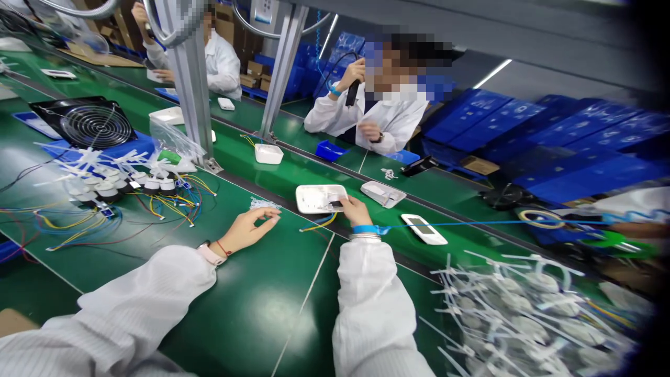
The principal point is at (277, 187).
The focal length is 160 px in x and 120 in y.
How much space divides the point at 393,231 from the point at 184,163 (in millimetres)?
660

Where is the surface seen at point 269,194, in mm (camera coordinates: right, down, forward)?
(-24, 26, 476)

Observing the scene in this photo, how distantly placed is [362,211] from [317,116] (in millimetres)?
652

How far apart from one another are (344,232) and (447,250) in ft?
1.06

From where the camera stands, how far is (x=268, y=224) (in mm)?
296

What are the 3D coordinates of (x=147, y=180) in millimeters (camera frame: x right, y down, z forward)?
(-293, -22, 366)

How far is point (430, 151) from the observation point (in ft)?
14.05

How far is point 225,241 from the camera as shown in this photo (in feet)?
0.92

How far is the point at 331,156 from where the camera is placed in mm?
667

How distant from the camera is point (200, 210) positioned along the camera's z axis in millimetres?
383

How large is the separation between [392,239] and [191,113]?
2.148 ft

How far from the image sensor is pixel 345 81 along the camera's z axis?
63.9 cm

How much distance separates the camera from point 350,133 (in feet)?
2.88

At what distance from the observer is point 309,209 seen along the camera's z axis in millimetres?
406

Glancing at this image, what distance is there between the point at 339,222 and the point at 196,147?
44.3 centimetres

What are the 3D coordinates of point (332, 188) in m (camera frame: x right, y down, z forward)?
(0.147, 0.003, 0.440)

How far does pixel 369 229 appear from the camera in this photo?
34.2 centimetres

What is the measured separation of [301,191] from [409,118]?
2.474 feet
